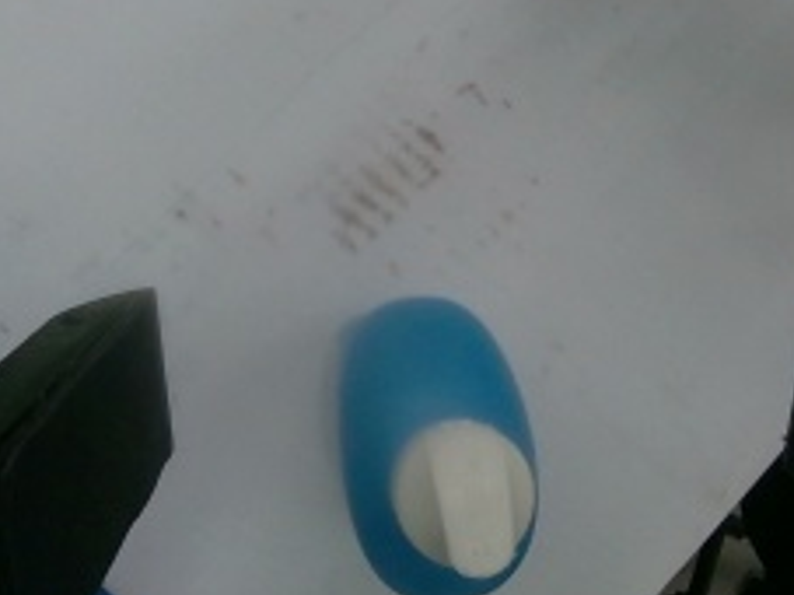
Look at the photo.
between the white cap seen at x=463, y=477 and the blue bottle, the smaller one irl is the white cap.
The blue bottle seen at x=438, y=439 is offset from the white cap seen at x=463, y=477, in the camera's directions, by 5 millimeters to the left, 7 millimeters up and 9 millimeters forward.
